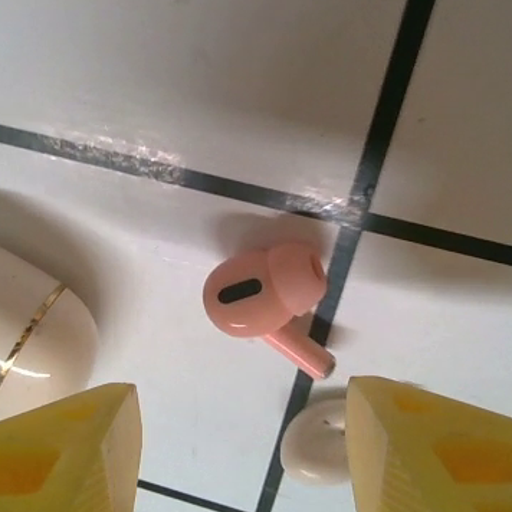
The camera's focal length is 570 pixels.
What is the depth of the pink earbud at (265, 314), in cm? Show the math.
True span ≈ 1.8 cm
Opposite edges: (212, 320), (310, 310)
Span in the image = sqrt((310 - 212)^2 + (320 - 310)^2) = 99 px
Distance = focal length * true span / span in the image = 570 * 1.8 / 99 = 10.4 cm
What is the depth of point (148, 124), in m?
0.102
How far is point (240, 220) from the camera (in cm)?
10.8
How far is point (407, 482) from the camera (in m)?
0.062
